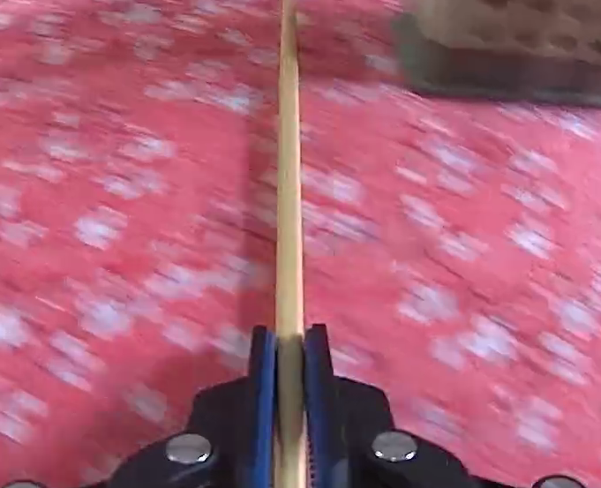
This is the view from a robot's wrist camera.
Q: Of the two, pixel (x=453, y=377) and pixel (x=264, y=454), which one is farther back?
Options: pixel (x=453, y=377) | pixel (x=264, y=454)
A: pixel (x=453, y=377)
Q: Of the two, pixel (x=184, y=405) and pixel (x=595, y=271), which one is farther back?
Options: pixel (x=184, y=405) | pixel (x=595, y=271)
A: pixel (x=595, y=271)
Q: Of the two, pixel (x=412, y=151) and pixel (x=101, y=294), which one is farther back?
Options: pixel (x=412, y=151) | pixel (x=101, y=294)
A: pixel (x=412, y=151)
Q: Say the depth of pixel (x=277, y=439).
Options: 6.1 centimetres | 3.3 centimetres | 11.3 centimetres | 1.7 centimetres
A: 11.3 centimetres
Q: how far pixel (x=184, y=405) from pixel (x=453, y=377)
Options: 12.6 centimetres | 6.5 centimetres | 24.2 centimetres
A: 6.5 centimetres
